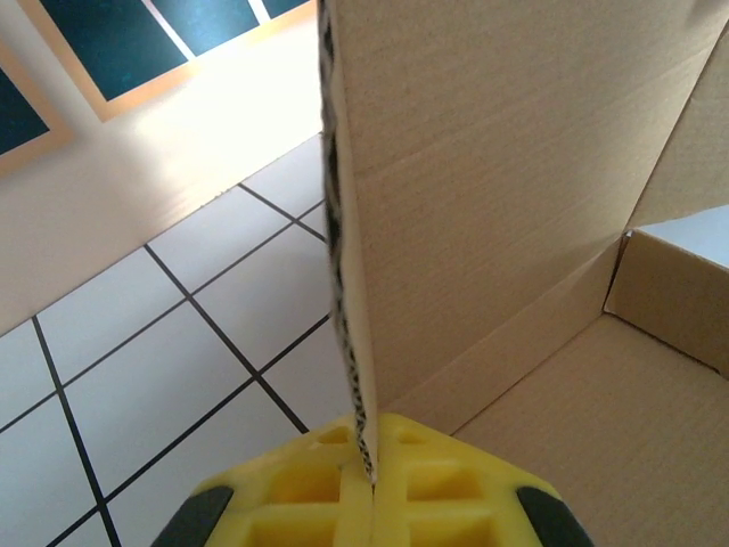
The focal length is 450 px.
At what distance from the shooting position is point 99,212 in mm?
356

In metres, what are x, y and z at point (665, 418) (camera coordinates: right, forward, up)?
(0.133, 0.196, -0.063)

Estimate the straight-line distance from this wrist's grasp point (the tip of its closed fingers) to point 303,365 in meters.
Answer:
0.172

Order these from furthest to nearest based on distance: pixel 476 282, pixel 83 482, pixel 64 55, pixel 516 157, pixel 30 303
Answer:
pixel 30 303 > pixel 64 55 > pixel 83 482 > pixel 476 282 > pixel 516 157

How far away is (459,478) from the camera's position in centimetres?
7.0

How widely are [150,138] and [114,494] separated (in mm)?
258

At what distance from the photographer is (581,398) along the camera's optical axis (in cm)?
20.9

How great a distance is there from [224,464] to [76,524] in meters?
0.080

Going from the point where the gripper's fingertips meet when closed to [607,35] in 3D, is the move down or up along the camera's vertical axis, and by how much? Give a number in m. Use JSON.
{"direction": "up", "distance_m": 0.092}

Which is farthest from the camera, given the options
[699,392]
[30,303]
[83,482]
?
[30,303]

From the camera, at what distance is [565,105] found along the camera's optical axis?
0.114 meters

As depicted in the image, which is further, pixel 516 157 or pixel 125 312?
pixel 125 312

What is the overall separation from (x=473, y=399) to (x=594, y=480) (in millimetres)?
57

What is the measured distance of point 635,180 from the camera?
6.78 inches

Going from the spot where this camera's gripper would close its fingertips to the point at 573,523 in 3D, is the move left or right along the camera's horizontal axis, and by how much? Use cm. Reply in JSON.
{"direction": "right", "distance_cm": 2.5}

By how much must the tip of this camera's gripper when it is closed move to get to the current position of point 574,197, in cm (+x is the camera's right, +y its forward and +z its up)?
(6.9, 5.5, 6.0)

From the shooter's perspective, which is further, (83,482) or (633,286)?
(83,482)

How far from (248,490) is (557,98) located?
0.108 meters

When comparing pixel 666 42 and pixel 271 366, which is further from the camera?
pixel 271 366

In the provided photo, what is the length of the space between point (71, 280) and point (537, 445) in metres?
0.362

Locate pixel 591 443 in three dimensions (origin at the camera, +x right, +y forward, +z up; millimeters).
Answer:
(99, 194, -73)

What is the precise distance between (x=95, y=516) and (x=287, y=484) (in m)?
0.217

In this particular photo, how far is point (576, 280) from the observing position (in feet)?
0.645

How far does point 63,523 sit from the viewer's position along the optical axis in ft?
0.747

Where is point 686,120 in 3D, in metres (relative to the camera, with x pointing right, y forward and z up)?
(0.118, 0.163, 0.057)

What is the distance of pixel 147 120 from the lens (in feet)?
1.148

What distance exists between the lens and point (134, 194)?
367 mm
